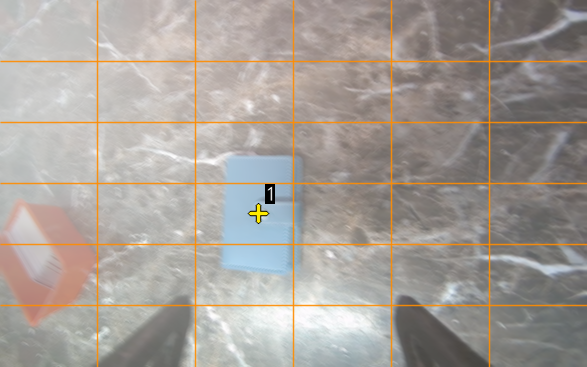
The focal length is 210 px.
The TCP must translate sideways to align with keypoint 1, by 2.9cm to the left.
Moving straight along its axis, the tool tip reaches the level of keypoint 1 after 10.5cm.
